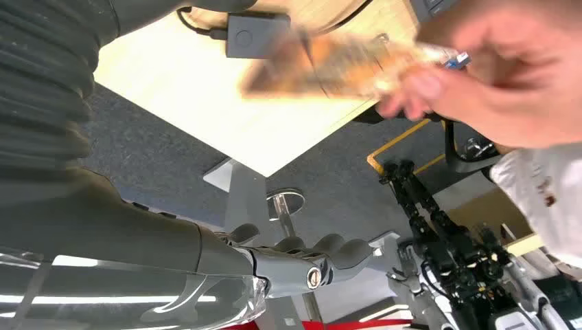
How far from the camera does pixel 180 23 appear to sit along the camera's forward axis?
1.093 ft

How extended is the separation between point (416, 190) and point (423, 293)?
76.0 centimetres

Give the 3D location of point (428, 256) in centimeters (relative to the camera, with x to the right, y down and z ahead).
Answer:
(96.5, 64.1, 213.4)

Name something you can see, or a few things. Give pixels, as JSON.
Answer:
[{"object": "single card", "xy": [322, 65]}]

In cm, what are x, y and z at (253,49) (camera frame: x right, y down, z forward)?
(-4.3, -13.3, 35.4)

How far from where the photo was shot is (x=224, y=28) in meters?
0.34

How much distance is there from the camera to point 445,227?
7.413ft

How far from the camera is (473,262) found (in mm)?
2111

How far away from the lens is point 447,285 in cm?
207.4

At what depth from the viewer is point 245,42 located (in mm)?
347

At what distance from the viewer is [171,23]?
332 mm

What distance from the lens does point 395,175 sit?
8.101ft
